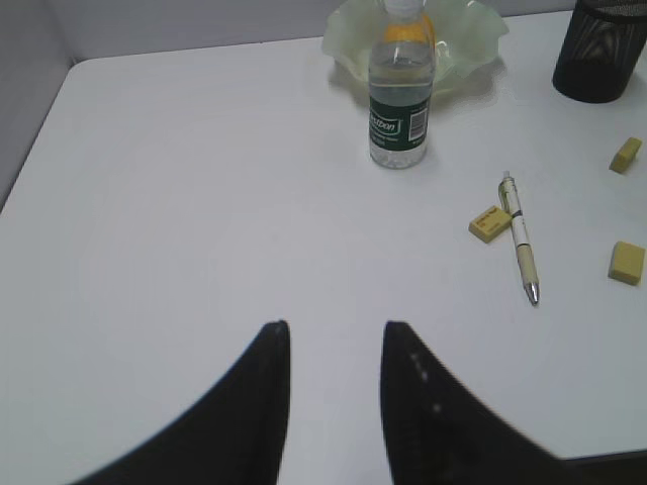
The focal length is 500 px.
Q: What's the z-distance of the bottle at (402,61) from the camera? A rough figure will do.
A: 43 centimetres
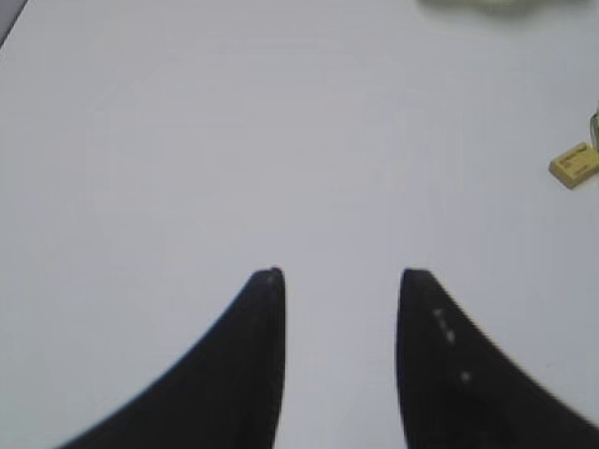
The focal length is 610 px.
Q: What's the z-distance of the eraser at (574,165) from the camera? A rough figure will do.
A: 43 centimetres
